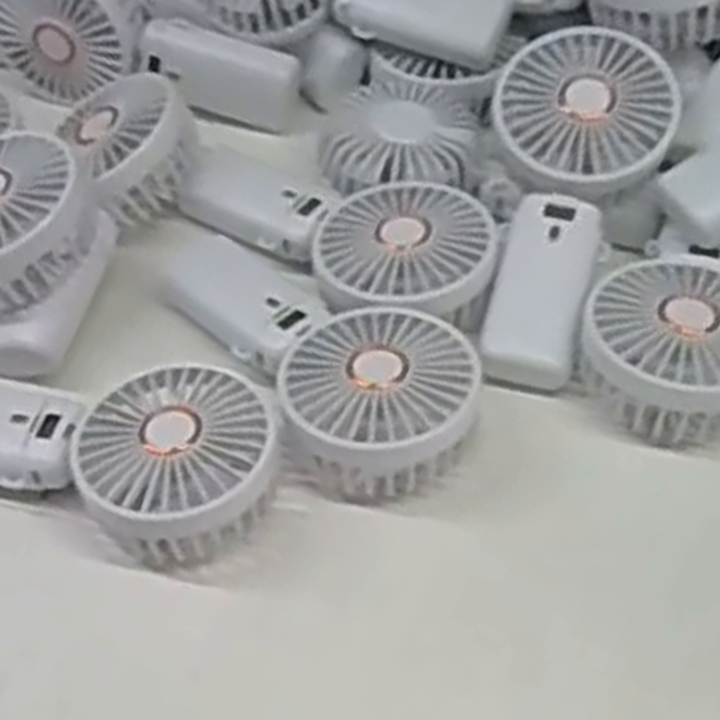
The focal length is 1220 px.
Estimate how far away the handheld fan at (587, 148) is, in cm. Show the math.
Opposite edges: (642, 39), (491, 376)
Actual span ~ 17.8 cm
Span in pixels = sqrt((642 - 491)**2 + (376 - 39)**2) = 369 px
Depth = focal length * actual span / span in pixels = 1220 * 17.8 / 369 = 58.9 cm
